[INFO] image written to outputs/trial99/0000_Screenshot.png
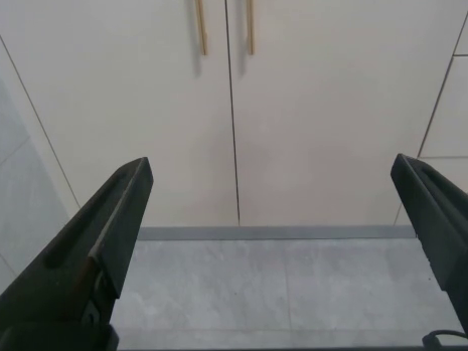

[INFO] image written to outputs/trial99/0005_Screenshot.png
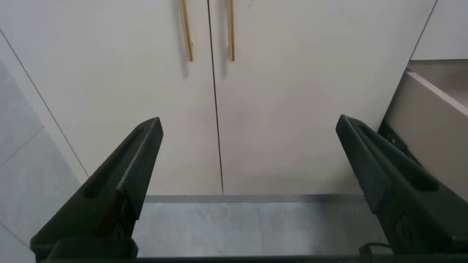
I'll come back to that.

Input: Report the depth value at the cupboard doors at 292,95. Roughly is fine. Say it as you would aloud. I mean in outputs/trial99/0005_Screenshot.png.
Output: five hundred twenty-eight millimetres
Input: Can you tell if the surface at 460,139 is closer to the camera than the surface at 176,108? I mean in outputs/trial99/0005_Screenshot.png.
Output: yep
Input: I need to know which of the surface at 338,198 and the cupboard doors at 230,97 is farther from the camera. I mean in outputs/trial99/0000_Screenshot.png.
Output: the surface at 338,198
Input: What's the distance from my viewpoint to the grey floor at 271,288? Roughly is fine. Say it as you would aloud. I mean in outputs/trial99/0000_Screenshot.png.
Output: eight hundred forty-five millimetres
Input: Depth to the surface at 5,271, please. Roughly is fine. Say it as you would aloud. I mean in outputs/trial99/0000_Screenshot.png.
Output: six hundred twenty-five millimetres
